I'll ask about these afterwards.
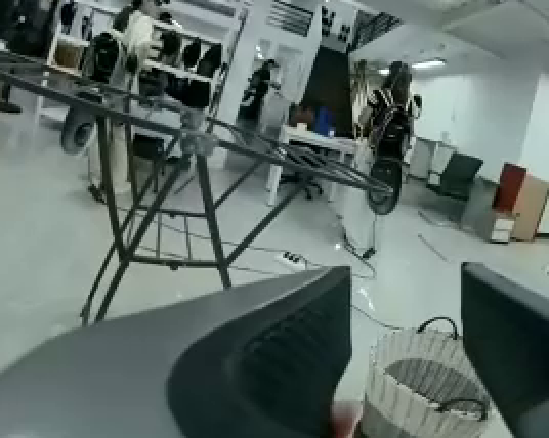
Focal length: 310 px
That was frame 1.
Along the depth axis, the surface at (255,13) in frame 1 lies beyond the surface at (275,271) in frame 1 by 1.31m.
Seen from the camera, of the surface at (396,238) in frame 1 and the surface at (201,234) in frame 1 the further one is the surface at (396,238) in frame 1.
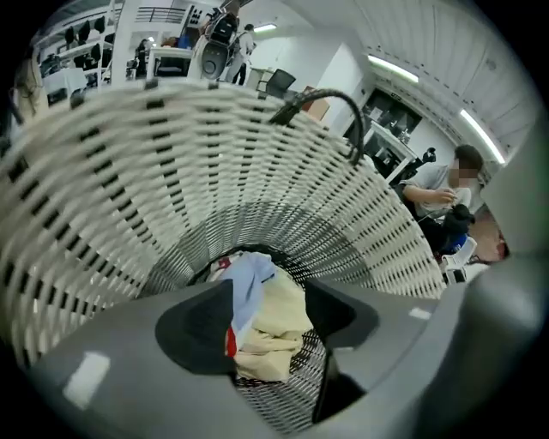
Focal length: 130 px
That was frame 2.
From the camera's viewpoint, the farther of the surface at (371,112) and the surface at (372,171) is the surface at (371,112).
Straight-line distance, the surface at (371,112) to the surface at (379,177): 5.70m.
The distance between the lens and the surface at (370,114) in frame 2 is 3.13m.
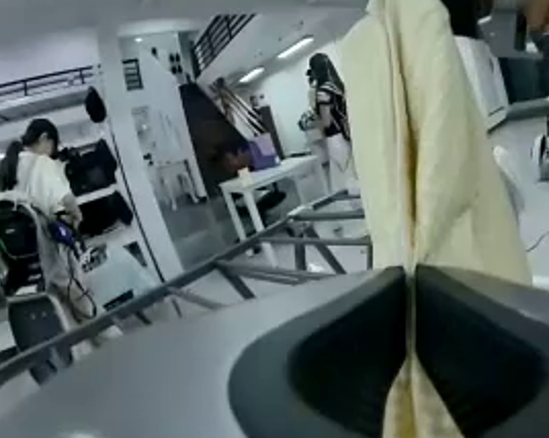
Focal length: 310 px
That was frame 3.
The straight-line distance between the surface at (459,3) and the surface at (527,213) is 2.26m.
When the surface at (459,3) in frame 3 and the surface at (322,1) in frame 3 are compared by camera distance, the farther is the surface at (322,1) in frame 3.
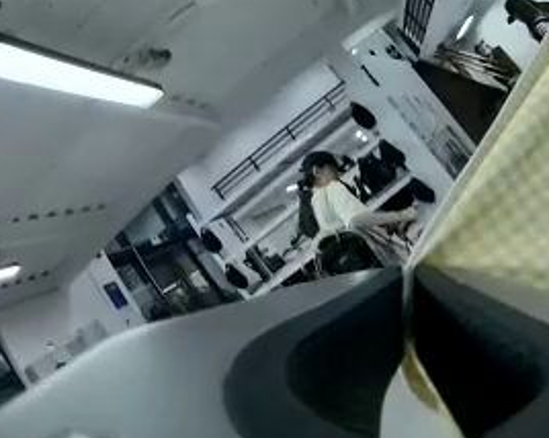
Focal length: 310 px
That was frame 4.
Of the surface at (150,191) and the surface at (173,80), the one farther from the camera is the surface at (150,191).
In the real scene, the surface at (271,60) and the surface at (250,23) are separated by 0.77m, point to point.
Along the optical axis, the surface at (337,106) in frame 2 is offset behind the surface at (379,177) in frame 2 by 2.62m.
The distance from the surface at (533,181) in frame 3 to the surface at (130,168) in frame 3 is 3.85m.
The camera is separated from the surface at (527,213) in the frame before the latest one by 1.77m.
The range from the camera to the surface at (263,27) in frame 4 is 2.55m.
